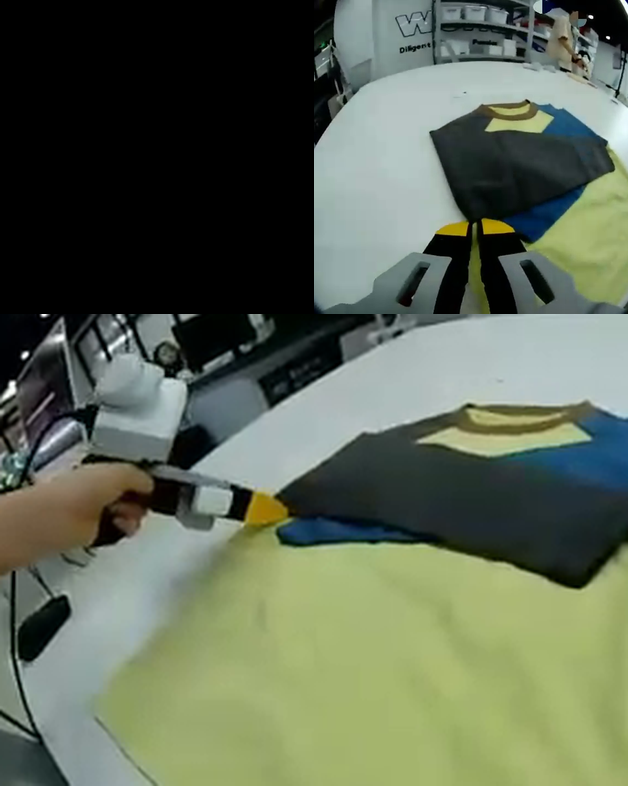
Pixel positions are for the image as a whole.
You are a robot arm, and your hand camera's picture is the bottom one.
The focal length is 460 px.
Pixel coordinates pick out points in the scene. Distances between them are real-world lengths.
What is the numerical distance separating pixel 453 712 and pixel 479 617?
0.186 feet

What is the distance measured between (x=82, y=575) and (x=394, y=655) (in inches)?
21.92

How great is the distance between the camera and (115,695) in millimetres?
329

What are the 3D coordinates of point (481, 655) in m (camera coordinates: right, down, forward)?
(0.078, 0.048, 0.201)

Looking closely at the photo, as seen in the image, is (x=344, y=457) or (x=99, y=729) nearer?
(x=99, y=729)

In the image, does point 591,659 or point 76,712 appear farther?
point 76,712

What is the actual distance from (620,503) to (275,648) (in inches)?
8.97

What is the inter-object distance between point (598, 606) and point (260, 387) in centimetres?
223.8

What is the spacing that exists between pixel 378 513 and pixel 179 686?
0.608ft

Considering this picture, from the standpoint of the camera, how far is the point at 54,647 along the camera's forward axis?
0.487 m

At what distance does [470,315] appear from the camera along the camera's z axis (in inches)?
78.16

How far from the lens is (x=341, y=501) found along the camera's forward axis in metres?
0.378

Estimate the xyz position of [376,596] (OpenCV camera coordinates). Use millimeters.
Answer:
(37, 27, 269)

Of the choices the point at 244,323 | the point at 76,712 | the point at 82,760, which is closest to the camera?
the point at 82,760

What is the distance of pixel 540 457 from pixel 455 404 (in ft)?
0.668

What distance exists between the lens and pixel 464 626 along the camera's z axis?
0.723 feet

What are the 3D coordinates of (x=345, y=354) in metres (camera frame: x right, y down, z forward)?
(0.114, -1.099, 2.449)

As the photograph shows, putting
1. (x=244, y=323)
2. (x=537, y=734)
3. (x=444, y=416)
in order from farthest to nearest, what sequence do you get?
(x=244, y=323) → (x=444, y=416) → (x=537, y=734)

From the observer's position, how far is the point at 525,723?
16.2 cm

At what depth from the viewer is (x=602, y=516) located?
234 mm

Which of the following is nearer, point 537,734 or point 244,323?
point 537,734

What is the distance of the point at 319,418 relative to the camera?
672mm

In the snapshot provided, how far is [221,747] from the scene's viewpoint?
0.762 feet
